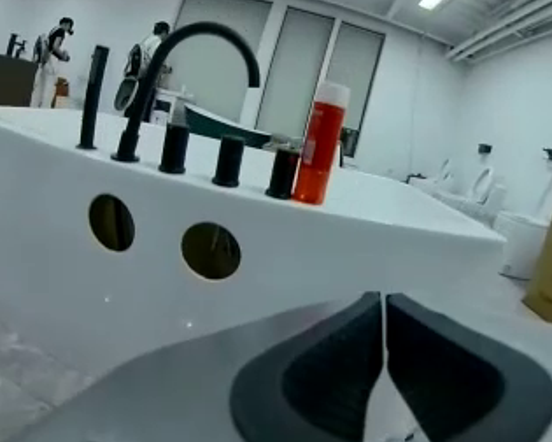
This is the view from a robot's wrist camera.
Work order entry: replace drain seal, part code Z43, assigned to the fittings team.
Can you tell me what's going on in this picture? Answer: A gripper is in front of a white tub with black fixtures and a red bottle on its rim, in a bright room with people and toilets in the background.
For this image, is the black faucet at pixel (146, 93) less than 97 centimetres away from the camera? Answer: yes
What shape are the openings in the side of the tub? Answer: Round.
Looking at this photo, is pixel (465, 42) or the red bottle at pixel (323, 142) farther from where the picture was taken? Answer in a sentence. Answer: Pixel (465, 42) is the more distant one.
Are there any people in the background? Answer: Yes, on the left.
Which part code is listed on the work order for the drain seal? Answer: The part code listed is Z43.
